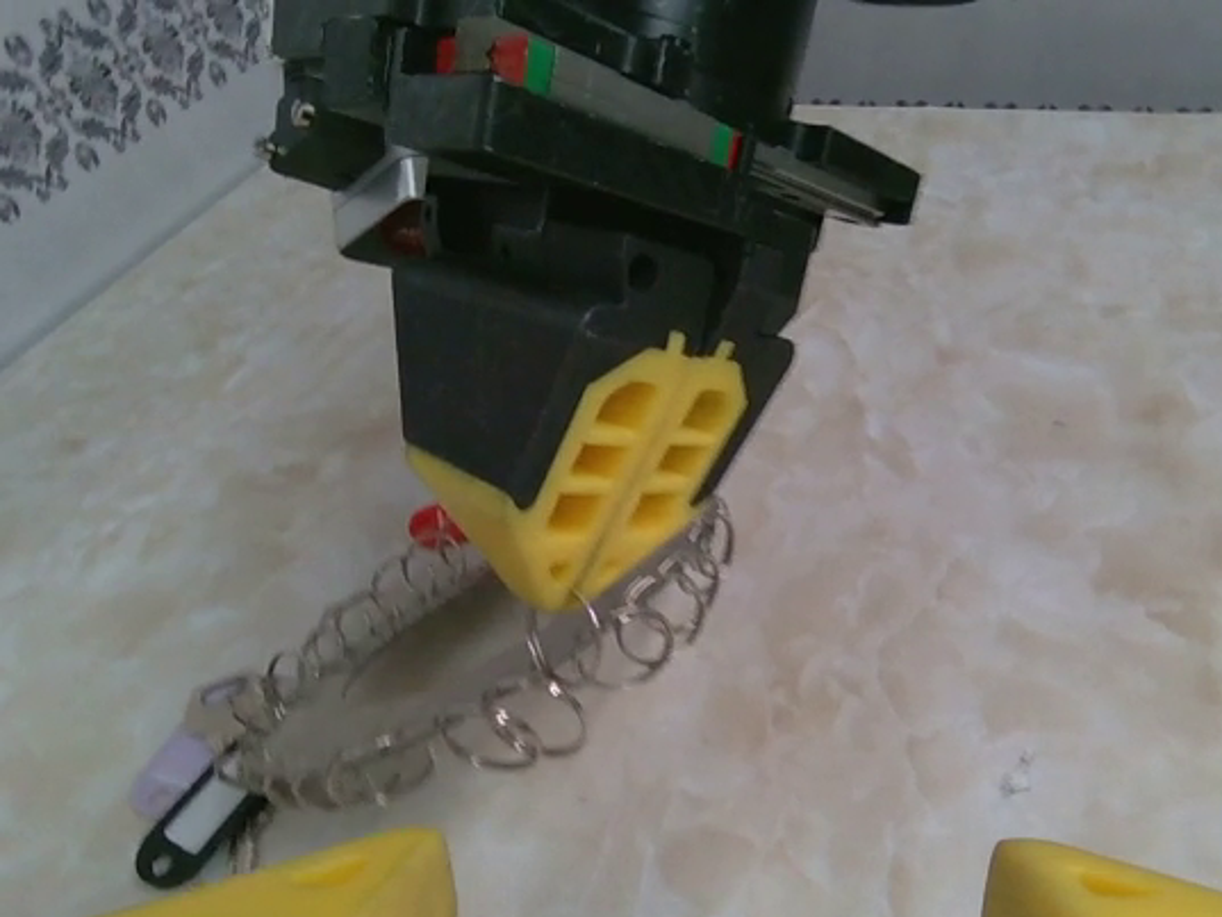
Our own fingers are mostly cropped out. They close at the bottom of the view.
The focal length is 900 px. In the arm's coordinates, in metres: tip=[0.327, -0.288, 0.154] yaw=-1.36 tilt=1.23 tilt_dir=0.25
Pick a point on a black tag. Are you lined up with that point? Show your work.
Black tag: pixel (194, 824)
Where the gripper would land if lowered vertically: below the image
Error right in the image: about -0.165 m
Error up in the image: about 0.082 m
Image right, in the arm's axes = (cos(yaw), sin(yaw)) = (cos(-1.36), sin(-1.36)) = (0.209, -0.978)
Image up, in the arm's axes = (-sin(yaw), cos(yaw)) = (0.978, 0.209)
Move = error right * image right + error up * image up = -0.165 * (0.209, -0.978) + 0.082 * (0.978, 0.209) = (0.046, 0.179) m
Target = tip + move = (0.327, -0.288) + (0.046, 0.179) = (0.373, -0.109) m
Length of the move = sqrt(0.046^2 + 0.179^2) = 0.185 m
Lined up (within 0.02 m)? 0.185 >= 0.02, so no
